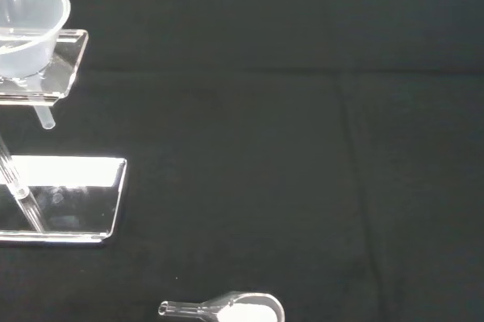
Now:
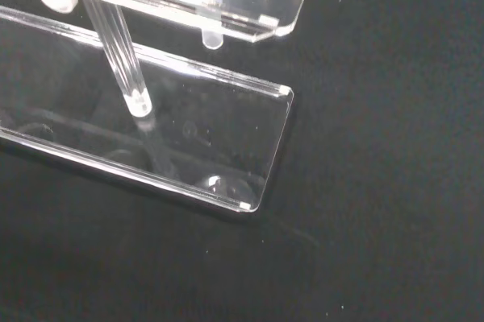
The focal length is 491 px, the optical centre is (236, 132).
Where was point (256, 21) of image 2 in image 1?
[52, 94]
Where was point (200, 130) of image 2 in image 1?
[65, 198]
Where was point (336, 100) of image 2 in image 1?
[156, 159]
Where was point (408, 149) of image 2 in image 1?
[205, 177]
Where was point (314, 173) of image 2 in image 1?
[147, 205]
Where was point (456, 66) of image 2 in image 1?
[227, 124]
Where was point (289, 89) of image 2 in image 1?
[123, 159]
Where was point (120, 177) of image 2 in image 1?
[12, 241]
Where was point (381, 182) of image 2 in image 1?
[191, 199]
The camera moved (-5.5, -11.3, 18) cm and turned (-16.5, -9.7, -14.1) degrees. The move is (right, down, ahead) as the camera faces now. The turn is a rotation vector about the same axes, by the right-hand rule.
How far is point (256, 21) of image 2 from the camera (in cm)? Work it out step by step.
Same point in image 1: (52, 94)
Lens distortion: small
Corrected for the turn = (52, 94) rotated by (16.5, 9.7, 14.1) degrees = (164, -85)
Disparity in y = -85 - 21 = -106 px
Pixels from centre = -85 - 132 = -217 px
Depth = (focal length * move down - pixels from centre * move ahead) / disparity = (491 * (-11.3) - (-217) * 18) / (-106) = (-5548.3 - (-3906)) / (-106) = -1642.3 / (-106) = 15.5 cm
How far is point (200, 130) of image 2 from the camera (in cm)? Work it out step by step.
Same point in image 1: (65, 198)
Lens distortion: small
Corrected for the turn = (65, 198) rotated by (16.5, 9.7, 14.1) degrees = (159, 24)
Disparity in y = 24 - 130 = -106 px
Pixels from centre = 24 - 132 = -108 px
Depth = (focal length * move down - pixels from centre * move ahead) / disparity = (491 * (-11.3) - (-108) * 18) / (-106) = (-5548.3 - (-1944)) / (-106) = -3604.3 / (-106) = 34.0 cm
